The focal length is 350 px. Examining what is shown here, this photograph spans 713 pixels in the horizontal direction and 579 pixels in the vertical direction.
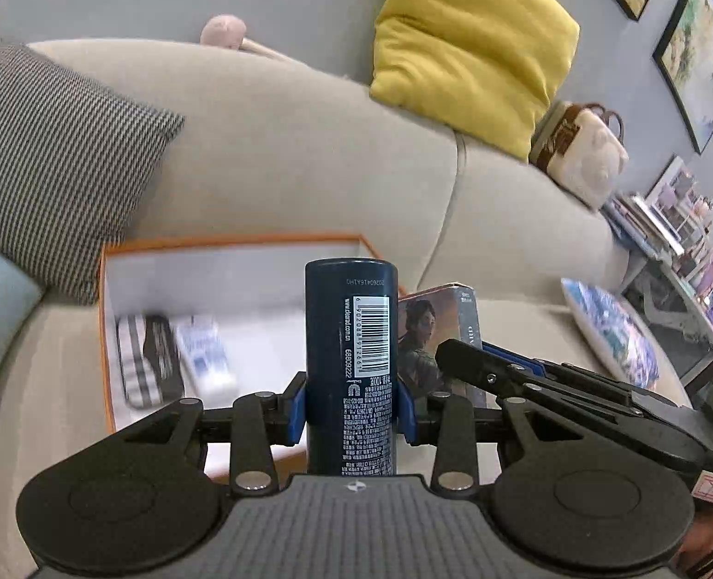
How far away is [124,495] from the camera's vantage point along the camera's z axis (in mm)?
45

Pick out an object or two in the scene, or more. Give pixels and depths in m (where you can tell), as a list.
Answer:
- beige sofa (308, 165): 0.454 m
- open orange cardboard box (106, 341)
- houndstooth cushion (59, 161)
- dark navy cylindrical bottle (349, 355): 0.115 m
- yellow cushion (469, 59): 0.465 m
- plaid-patterned case (145, 359): 0.272 m

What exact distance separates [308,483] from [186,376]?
0.906 ft

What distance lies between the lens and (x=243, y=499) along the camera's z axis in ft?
0.179

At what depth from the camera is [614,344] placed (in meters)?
0.564

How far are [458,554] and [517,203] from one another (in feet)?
2.245

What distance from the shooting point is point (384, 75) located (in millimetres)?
457

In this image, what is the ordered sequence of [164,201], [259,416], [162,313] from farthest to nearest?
[164,201]
[162,313]
[259,416]

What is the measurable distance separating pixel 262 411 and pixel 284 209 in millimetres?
408

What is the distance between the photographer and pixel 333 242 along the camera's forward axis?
371 mm

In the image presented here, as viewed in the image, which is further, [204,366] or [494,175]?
[494,175]

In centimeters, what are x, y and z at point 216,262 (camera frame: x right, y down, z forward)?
(-13.1, -2.5, 30.3)

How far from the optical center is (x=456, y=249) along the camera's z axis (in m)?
0.606

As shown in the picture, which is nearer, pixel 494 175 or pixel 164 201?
pixel 164 201

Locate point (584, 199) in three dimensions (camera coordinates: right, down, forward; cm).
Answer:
(58.7, -23.7, 72.4)

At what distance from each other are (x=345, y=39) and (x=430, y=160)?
302 millimetres

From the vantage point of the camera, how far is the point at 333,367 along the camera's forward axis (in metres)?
0.115

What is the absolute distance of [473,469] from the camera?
2.46 inches
